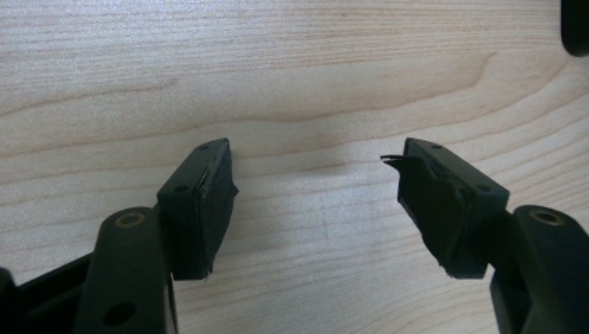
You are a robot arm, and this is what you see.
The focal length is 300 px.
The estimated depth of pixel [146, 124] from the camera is 10 cm.
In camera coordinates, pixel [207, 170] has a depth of 8 cm.
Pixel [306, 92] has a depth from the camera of 11 cm.
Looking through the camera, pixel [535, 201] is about 15 cm away.
